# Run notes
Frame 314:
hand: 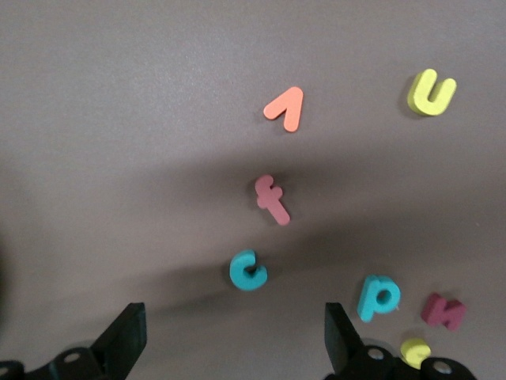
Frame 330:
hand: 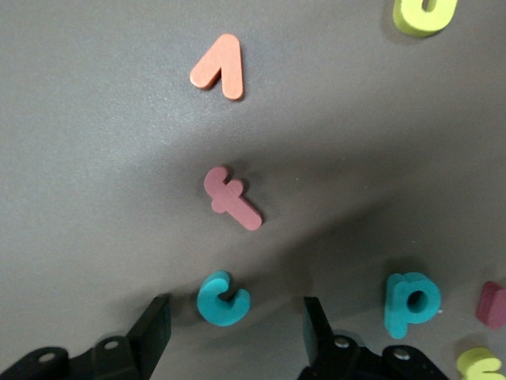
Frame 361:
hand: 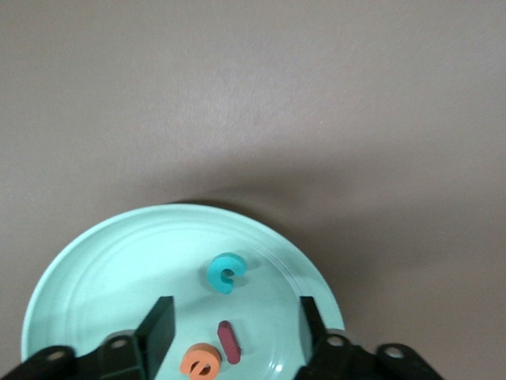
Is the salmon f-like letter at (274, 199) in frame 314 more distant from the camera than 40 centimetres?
No.
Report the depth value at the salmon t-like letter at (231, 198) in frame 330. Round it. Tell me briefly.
Approximately 13 centimetres.
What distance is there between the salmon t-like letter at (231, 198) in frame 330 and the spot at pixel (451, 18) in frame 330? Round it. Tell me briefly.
approx 12 centimetres
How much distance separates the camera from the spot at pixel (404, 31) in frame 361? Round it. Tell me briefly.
18 centimetres from the camera.
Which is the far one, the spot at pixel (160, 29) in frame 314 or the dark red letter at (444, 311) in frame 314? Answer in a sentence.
The dark red letter at (444, 311) in frame 314, it's more distant.
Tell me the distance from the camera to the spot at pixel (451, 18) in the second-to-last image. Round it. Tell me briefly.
About 13 centimetres from the camera.
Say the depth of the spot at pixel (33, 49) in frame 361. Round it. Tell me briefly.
Roughly 18 centimetres from the viewpoint.
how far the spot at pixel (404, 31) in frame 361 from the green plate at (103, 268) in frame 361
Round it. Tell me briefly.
24 centimetres or so.
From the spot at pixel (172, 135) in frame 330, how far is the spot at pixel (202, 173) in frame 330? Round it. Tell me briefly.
They're about 2 centimetres apart.
